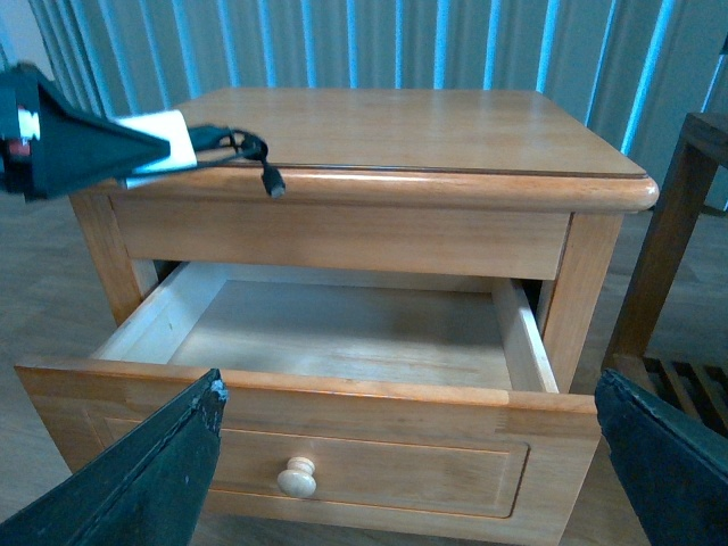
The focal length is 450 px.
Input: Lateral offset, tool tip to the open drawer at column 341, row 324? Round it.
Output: 3cm left.
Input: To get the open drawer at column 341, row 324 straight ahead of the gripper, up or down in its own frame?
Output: Down.
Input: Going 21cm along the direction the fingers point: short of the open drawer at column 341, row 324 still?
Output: Yes.
